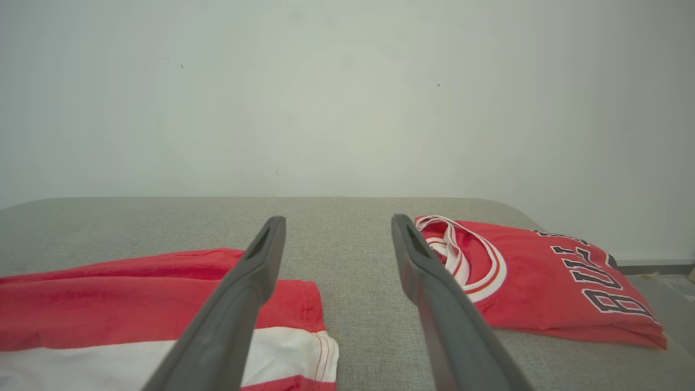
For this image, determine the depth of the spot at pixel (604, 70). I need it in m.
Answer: About 0.569 m
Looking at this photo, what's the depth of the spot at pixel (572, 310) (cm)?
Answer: About 23.4 cm
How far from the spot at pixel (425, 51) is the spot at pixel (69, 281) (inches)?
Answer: About 26.5 in
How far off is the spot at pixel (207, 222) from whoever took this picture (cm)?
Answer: About 40.1 cm
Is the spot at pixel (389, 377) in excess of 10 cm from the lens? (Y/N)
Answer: Y
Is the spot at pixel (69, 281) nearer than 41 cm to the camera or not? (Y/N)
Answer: Y
